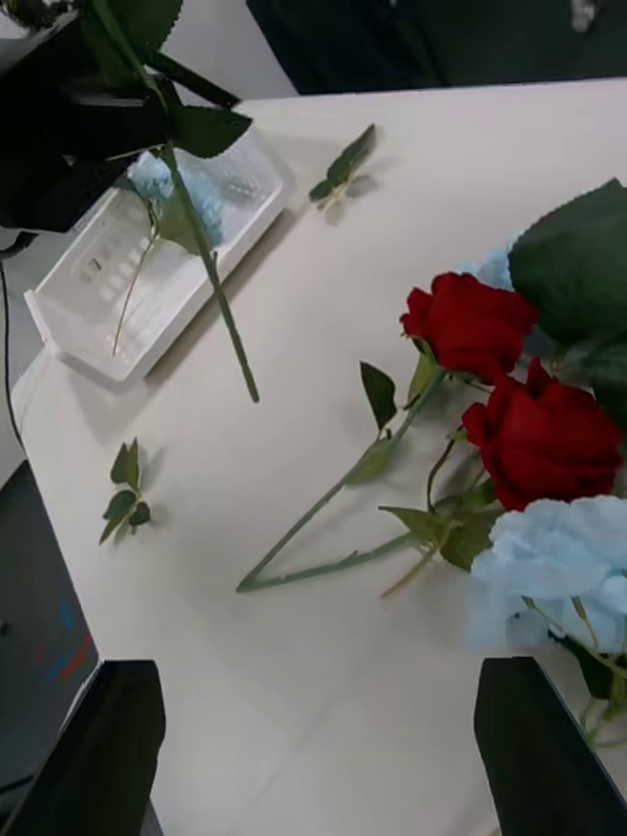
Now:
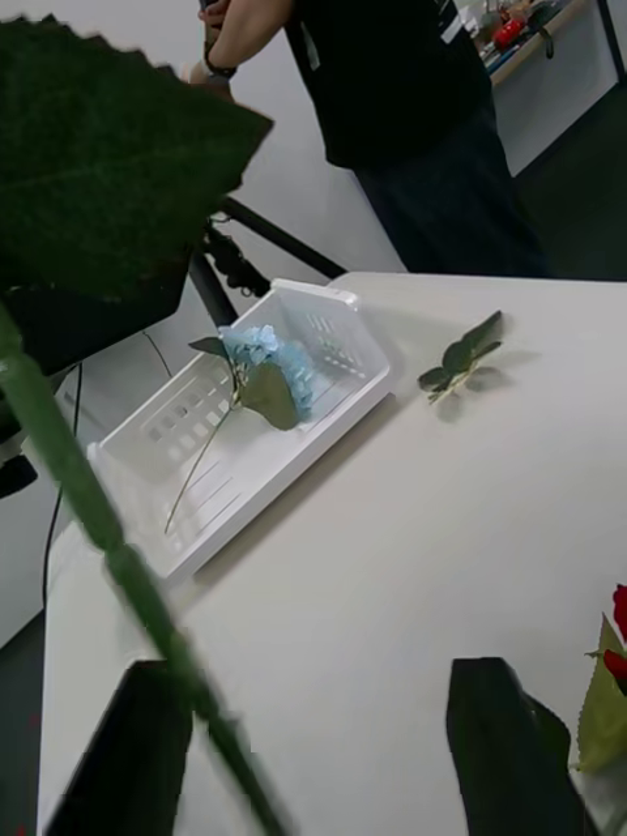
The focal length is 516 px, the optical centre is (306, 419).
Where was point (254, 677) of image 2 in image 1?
[204, 431]
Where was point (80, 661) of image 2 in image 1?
[65, 464]
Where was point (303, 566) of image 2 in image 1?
[231, 353]
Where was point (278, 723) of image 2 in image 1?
[226, 450]
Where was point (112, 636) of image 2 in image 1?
[88, 441]
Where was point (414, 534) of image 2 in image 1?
[310, 311]
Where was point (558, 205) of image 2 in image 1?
[460, 9]
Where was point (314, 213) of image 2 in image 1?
[203, 35]
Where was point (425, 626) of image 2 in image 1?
[319, 367]
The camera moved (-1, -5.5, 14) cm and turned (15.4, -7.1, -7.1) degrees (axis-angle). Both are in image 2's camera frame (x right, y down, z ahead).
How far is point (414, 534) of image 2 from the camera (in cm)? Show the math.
Match in image 1: (310, 311)
Lens distortion: small
Without the rotation = (310, 311) rotated by (-15.4, 7.1, 7.1) degrees = (379, 456)
Shift in y = 456 - 534 = -78 px
Pixels from centre = 456 - 419 = 37 px
Depth = (focal length × move down - pixels from centre × move ahead) / shift = (516 × (-5.5) - 37 × 14) / (-78) = (-2838 - 518) / (-78) = -3356 / (-78) = 43.0 cm
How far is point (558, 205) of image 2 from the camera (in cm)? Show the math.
Match in image 1: (460, 9)
Lens distortion: too large to triangulate
Estimated depth ≈ 220.9 cm
